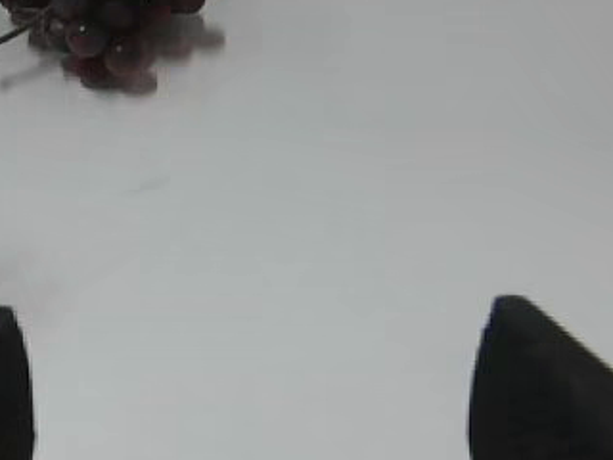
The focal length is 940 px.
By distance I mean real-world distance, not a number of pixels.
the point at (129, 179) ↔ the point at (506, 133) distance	17.4 cm.
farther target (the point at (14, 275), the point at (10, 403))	The point at (14, 275).
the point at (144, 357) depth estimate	36.5 cm.
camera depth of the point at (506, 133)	43.7 cm.
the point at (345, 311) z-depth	38.2 cm.
